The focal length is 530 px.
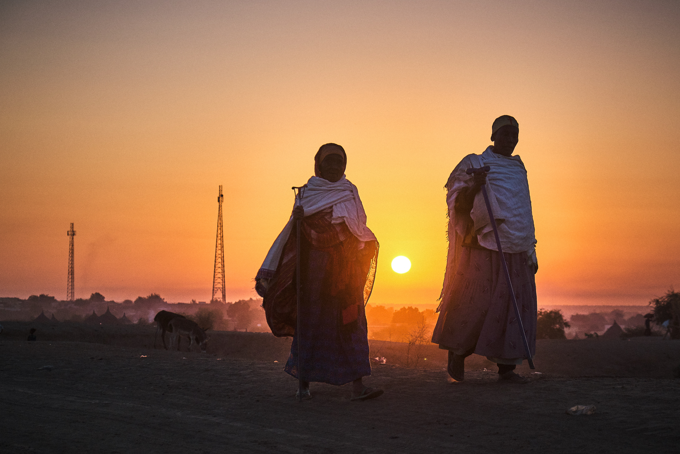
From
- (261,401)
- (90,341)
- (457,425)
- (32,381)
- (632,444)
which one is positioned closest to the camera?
(632,444)

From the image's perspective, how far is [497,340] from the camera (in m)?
5.47

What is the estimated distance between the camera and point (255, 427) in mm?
4414

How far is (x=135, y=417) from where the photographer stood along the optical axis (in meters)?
4.67

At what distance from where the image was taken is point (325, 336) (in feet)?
18.0

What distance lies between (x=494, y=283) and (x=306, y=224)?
2093mm

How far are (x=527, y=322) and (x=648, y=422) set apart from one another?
5.51ft

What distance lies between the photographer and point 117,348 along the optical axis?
12.4 metres

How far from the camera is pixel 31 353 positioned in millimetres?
10051

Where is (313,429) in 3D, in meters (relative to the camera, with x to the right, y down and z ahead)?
(-0.21, 1.64, 4.35)

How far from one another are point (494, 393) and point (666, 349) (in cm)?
2091

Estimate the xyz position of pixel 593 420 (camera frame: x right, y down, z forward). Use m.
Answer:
(1.97, 1.50, 4.15)

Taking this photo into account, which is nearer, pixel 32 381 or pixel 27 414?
pixel 27 414

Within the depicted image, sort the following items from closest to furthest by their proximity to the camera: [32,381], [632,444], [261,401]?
[632,444] < [261,401] < [32,381]

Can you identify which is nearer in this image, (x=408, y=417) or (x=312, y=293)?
(x=408, y=417)

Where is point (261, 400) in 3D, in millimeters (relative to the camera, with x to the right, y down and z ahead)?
(-800, 1766, 5474)

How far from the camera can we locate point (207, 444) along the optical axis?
12.8ft

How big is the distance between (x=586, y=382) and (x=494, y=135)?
2.81 meters

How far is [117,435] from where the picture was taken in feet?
13.5

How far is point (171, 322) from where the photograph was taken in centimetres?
2060

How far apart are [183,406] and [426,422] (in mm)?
2390

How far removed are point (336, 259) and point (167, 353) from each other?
25.1 ft

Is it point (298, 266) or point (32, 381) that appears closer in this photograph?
point (298, 266)
